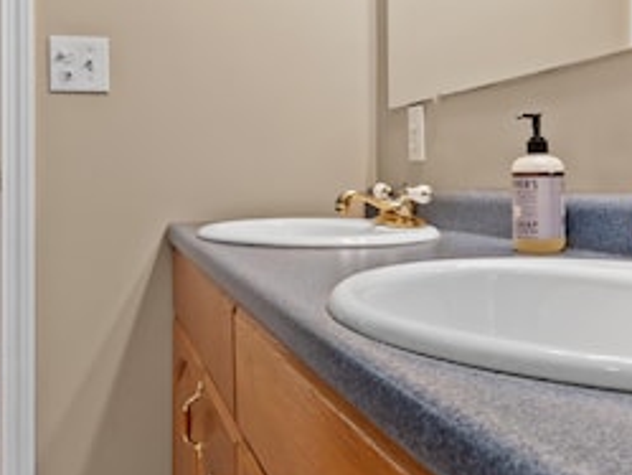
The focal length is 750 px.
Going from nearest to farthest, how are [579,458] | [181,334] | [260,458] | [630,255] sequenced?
[579,458] → [260,458] → [630,255] → [181,334]

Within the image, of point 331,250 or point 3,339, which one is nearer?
point 331,250

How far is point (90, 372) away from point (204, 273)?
574mm

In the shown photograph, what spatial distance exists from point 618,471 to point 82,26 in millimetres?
1427

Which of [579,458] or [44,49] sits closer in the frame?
[579,458]

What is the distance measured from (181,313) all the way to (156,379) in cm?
23

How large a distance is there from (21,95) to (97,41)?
0.18 m

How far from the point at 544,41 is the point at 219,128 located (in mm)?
707

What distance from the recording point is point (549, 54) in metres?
1.17

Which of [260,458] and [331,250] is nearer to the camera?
[260,458]

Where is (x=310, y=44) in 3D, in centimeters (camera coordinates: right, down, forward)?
(-1, -43, 165)

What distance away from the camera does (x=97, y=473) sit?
1.54 m

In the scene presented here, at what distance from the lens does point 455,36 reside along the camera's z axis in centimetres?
143

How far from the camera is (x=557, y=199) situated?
0.98m

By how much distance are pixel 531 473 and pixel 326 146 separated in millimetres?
1433

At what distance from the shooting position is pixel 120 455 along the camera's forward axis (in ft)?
5.11

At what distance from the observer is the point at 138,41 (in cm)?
152

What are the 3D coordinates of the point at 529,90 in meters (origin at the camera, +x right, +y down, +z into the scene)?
(0.36, -0.25, 1.23)

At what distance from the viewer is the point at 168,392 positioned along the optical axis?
1.57 meters

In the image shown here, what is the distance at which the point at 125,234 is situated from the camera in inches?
60.4

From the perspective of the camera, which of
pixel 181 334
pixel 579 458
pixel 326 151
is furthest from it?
pixel 326 151

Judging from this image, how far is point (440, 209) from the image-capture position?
1.43 m

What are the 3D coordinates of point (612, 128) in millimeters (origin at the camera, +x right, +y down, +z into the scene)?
(418, -155, 1038)
